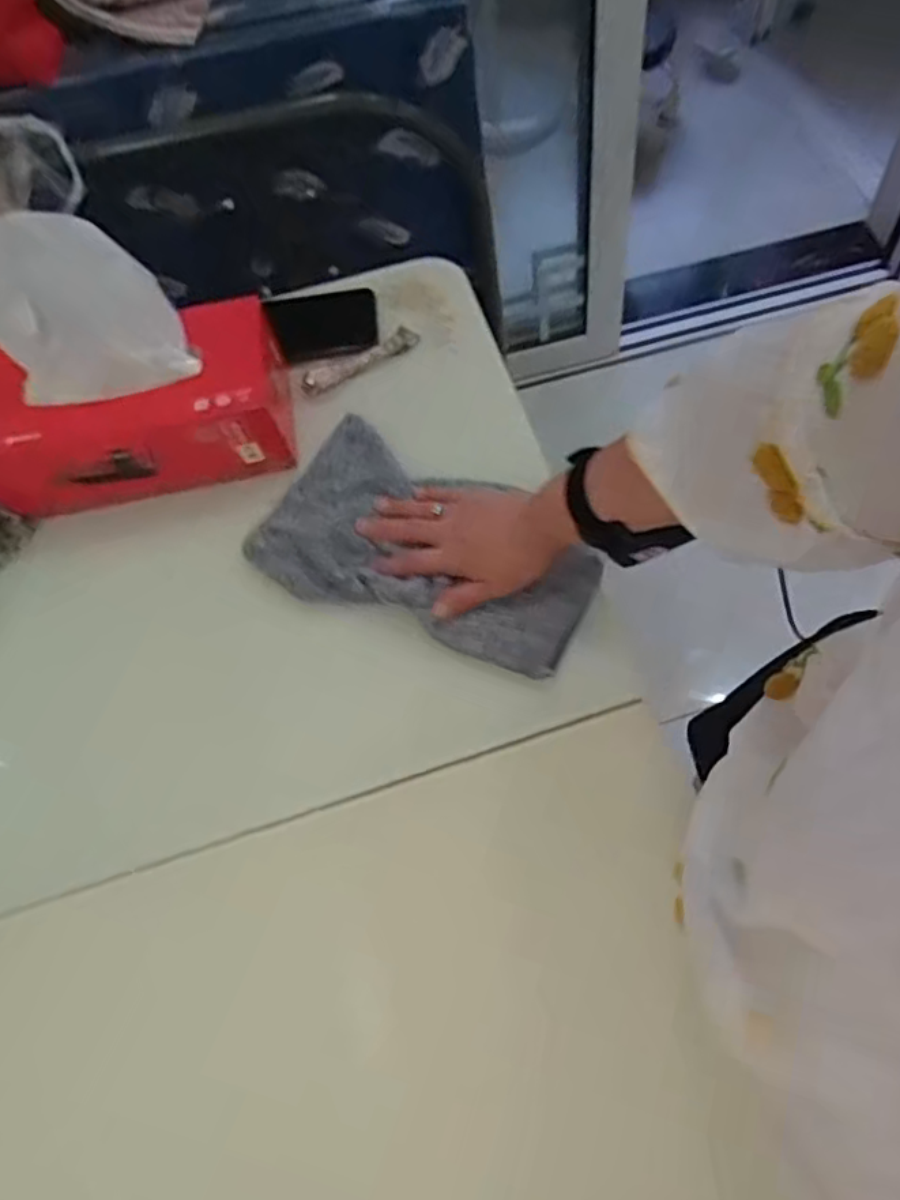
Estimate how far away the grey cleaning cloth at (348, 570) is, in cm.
61.7
